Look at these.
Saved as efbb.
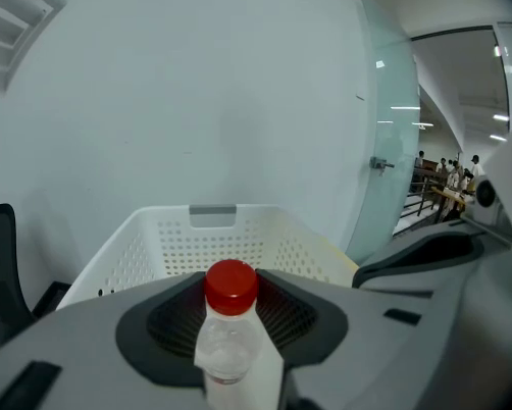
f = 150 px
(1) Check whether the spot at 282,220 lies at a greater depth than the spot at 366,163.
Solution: No
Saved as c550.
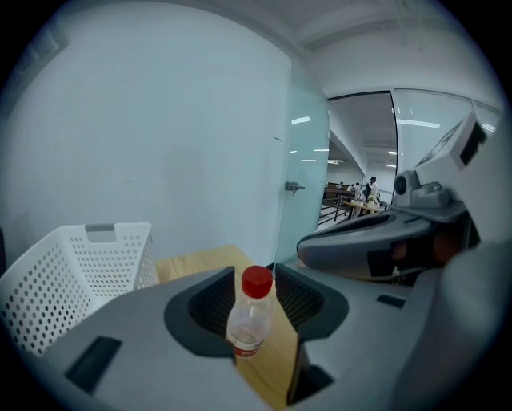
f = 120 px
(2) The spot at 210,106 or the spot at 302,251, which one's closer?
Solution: spot at 302,251
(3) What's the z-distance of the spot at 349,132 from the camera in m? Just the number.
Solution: 2.696
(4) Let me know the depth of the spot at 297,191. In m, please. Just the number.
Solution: 1.171
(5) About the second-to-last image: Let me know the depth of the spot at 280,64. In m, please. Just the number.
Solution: 0.583
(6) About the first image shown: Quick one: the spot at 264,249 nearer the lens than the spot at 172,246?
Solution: No
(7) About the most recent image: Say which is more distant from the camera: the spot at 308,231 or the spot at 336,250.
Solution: spot at 308,231
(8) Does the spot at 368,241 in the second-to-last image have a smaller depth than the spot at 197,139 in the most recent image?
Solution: No
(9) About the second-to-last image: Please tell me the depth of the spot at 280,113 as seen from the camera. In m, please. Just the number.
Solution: 0.681
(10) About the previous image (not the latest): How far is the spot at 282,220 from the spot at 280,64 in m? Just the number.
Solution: 0.768
